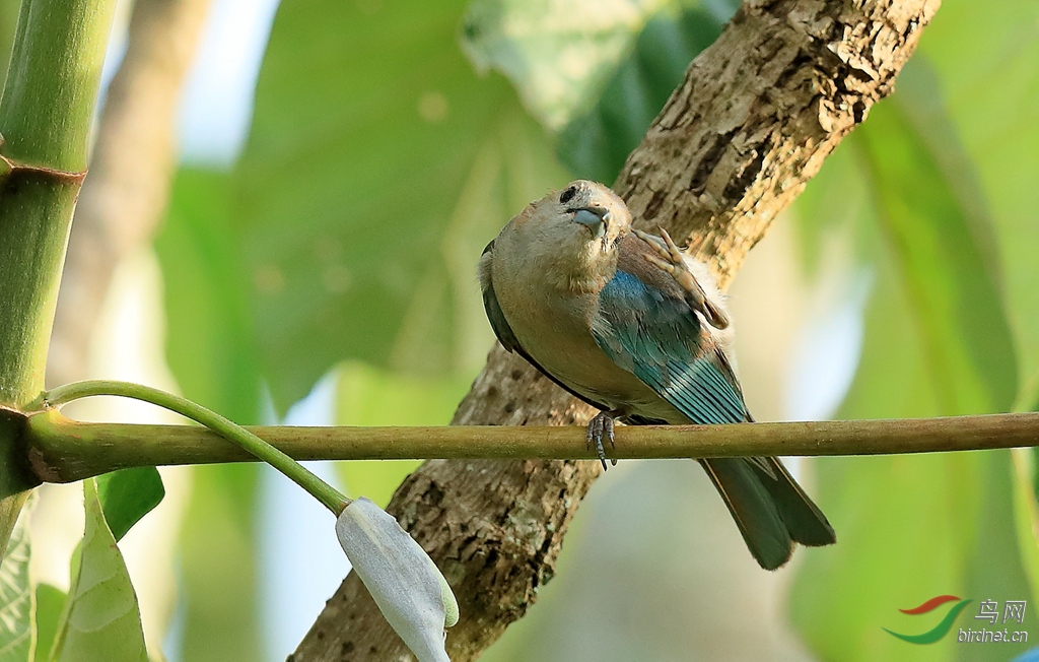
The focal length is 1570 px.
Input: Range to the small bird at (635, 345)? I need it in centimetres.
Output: I'd estimate 50.3 cm.
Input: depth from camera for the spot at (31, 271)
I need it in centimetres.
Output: Estimated at 36.1 cm.
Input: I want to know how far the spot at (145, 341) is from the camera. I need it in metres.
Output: About 0.679 m.
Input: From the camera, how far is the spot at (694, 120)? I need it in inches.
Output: It's roughly 19.1 in from the lens.
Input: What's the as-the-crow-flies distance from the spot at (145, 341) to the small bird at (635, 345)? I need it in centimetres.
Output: Roughly 26.5 cm in a straight line.
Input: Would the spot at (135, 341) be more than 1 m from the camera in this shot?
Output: no
